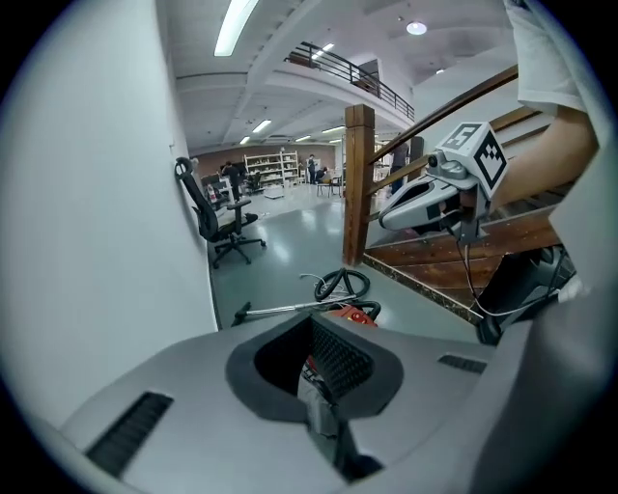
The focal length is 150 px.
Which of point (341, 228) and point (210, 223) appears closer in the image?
point (210, 223)

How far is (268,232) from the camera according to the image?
7.127 feet

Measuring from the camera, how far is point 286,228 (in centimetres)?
226.3

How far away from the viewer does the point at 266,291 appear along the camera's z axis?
1.142 m

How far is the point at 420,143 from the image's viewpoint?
1.385 metres

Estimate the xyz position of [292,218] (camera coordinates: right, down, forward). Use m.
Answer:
(-0.299, -0.477, 2.651)

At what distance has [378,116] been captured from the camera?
127.13 inches

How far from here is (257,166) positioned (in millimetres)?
5463

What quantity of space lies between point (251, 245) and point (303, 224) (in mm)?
921

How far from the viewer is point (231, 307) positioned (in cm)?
100.1

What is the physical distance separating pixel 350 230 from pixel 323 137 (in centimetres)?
572.0

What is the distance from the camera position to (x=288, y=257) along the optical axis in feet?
5.152

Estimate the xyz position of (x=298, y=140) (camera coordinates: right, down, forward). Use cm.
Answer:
(-37.9, -420.0, 514.0)

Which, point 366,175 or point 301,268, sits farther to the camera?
point 301,268

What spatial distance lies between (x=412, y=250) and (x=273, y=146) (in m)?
6.544

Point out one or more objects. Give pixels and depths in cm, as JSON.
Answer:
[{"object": "vacuum", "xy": [353, 311], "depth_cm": 48.5}, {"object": "black office chair", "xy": [207, 221], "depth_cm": 119.0}]

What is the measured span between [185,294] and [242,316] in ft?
1.424

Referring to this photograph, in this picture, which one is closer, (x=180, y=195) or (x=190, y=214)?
(x=180, y=195)
